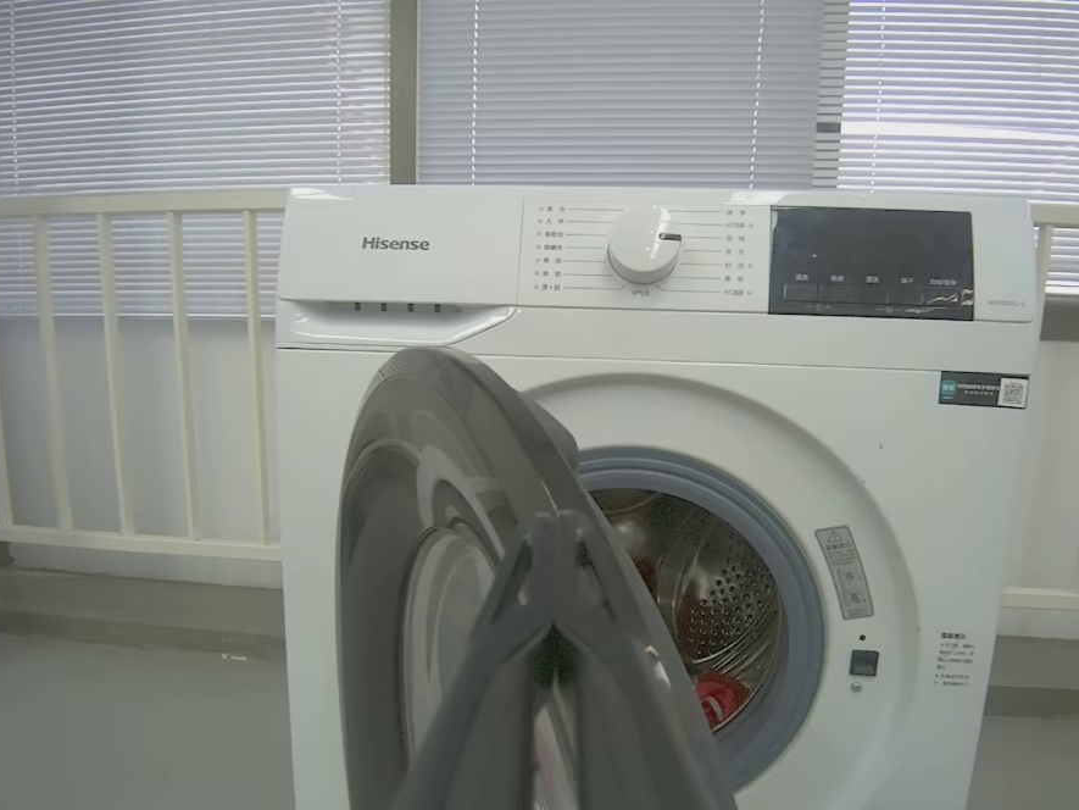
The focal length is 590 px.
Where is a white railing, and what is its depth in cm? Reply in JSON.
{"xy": [190, 205], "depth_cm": 110.6}
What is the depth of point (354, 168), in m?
1.159
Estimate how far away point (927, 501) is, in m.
0.452
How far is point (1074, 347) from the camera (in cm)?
121.4
